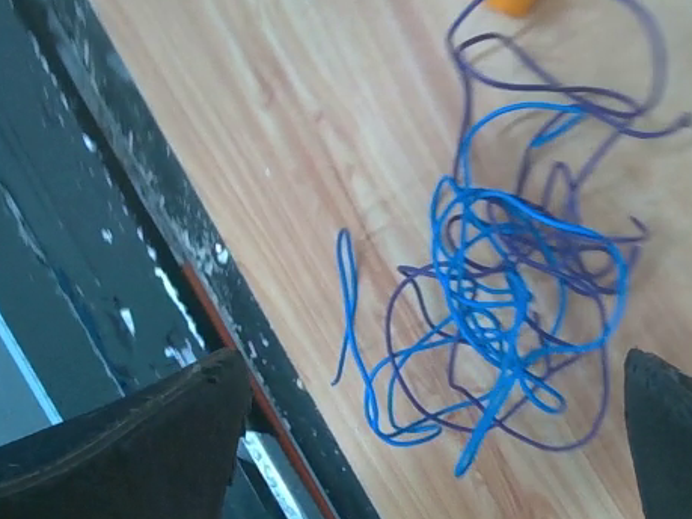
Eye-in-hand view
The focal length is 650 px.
If I'm looking through this camera, how far away is the point at 612,299?
Options: 43.2 cm | 85.3 cm | 21.9 cm
21.9 cm

Of the point at 499,287 and the point at 244,204, which sits deeper in the scene?
Options: the point at 244,204 | the point at 499,287
the point at 244,204

The point at 685,393 vs the point at 430,30, which is nearer the lens?
Options: the point at 430,30 | the point at 685,393
the point at 685,393

i need the depth for the point at 199,377
Options: 7.0 cm | 12.9 cm
12.9 cm

What distance is the point at 516,358 from the camera at?
Options: 16.2 cm | 11.0 cm | 23.8 cm | 34.9 cm
23.8 cm

Can you measure the point at 499,287 to the point at 244,204?
Options: 7.5 cm | 12.0 cm | 4.6 cm
12.0 cm

